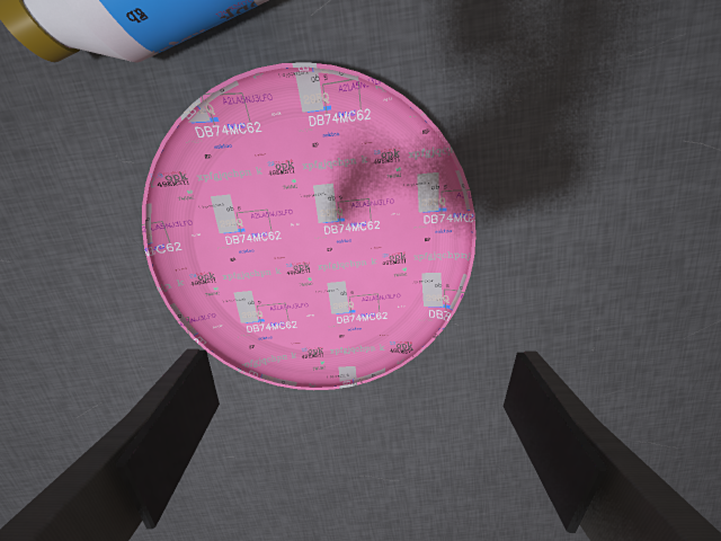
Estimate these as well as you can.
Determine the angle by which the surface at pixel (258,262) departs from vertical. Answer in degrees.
90
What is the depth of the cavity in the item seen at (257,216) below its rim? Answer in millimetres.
13
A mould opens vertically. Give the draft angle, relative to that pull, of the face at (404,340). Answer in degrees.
67
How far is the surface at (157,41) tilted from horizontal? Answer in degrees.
86
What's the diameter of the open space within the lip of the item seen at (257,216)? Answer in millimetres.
219
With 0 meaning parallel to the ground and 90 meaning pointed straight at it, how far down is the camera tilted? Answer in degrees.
72
